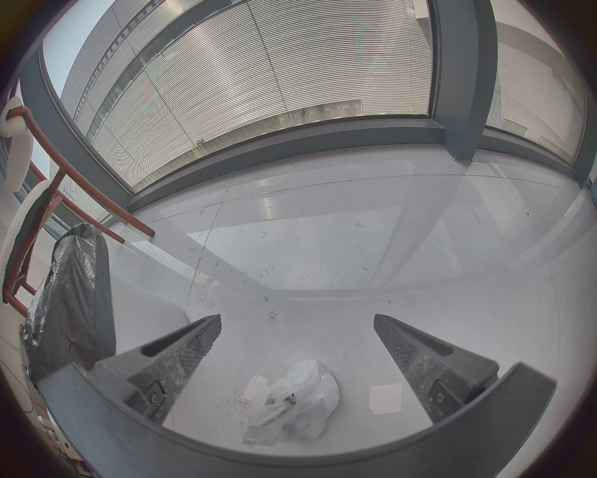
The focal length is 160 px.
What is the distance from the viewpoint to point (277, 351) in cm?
19.6

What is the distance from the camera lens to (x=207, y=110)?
37.2 cm

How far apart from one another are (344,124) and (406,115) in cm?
18.7

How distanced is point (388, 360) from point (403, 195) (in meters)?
0.273

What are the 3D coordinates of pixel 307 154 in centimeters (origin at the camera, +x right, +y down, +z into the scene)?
(2.7, -23.4, 41.4)

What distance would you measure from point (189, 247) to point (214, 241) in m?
0.084

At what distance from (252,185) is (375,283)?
0.365m

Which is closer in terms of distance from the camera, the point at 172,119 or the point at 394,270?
the point at 394,270

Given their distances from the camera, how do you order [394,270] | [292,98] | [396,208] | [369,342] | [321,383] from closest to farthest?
[321,383]
[369,342]
[394,270]
[396,208]
[292,98]

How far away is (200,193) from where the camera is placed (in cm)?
47.6

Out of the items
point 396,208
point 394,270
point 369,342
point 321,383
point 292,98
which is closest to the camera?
point 321,383

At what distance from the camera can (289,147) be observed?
0.406m

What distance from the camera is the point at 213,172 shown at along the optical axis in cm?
48.2

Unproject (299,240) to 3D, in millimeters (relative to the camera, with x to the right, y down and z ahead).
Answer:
(2, 1, 280)

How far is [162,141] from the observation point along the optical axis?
43.9 centimetres

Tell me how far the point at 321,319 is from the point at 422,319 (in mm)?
138

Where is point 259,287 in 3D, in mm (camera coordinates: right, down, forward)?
(-63, 77, 254)

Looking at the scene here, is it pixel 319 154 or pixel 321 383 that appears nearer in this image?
pixel 321 383

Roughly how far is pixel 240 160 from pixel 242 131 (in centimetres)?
10.4

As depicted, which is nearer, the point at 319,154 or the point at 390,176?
the point at 390,176

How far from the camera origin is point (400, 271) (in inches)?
8.13

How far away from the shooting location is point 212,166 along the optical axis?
1.522 ft

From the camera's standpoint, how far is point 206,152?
498 mm
